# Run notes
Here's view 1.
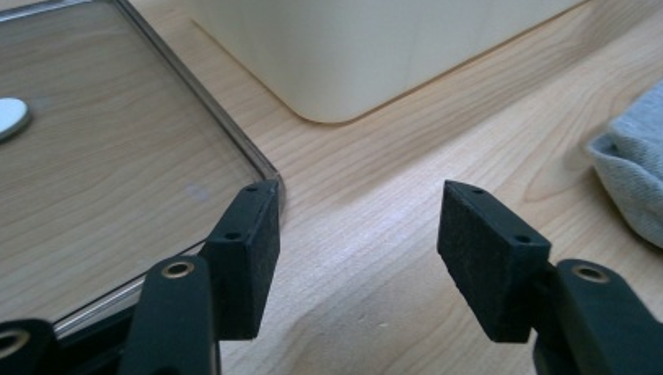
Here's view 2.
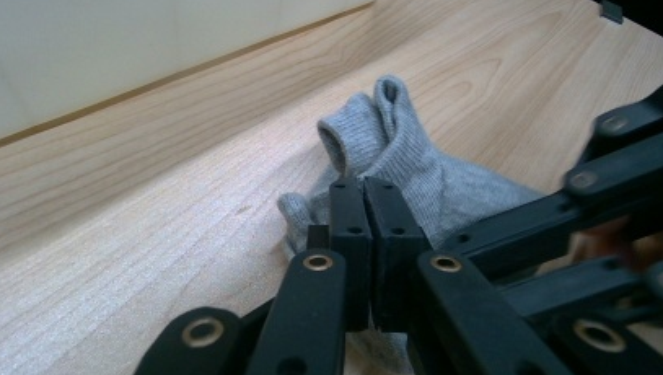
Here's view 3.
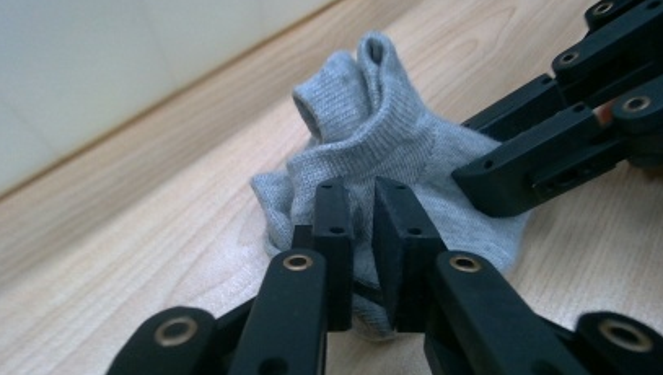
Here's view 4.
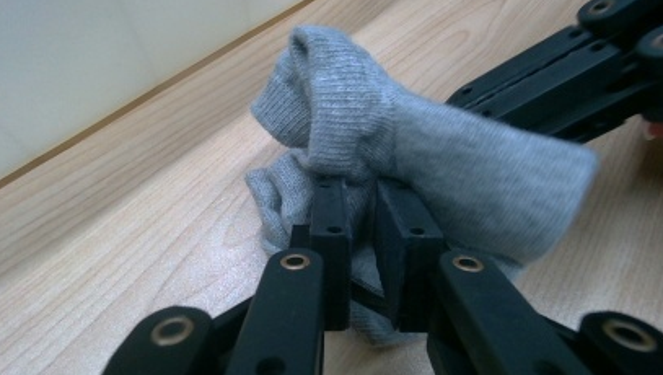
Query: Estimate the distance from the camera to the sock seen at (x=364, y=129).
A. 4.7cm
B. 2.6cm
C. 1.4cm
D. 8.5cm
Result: D
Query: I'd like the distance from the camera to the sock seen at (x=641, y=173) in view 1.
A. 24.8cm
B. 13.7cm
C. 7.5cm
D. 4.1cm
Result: B
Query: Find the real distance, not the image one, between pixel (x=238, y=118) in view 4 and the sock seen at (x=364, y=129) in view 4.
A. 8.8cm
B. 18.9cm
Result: A
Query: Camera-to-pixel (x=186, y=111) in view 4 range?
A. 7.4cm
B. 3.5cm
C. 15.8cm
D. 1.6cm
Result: C
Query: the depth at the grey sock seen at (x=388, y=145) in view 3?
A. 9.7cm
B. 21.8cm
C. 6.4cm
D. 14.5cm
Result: A
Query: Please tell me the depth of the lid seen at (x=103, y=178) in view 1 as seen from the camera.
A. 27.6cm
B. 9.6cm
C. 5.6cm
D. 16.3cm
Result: D
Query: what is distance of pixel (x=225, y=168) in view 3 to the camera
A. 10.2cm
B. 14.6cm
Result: B
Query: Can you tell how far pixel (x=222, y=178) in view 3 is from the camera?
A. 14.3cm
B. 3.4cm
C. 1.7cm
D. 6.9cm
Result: A
